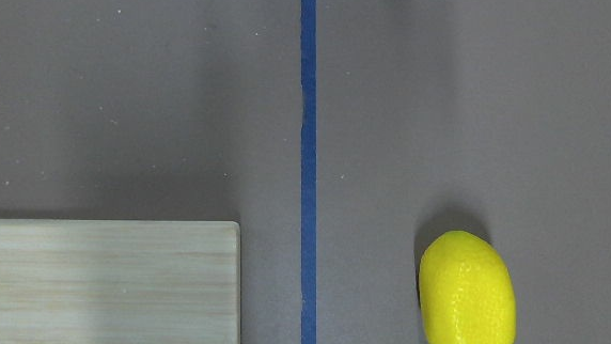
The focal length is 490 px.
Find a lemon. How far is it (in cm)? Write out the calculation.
Location: (466, 288)
Opposite edges: (421, 300), (514, 300)
Span in the image = 514 - 421 = 93 px
True span ≈ 5.4 cm
Distance = focal length · true span / span in the image = 490 · 5.4 / 93 = 28.5 cm
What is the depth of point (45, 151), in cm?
32.9
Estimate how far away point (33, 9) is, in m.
0.328
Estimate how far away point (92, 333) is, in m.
0.315
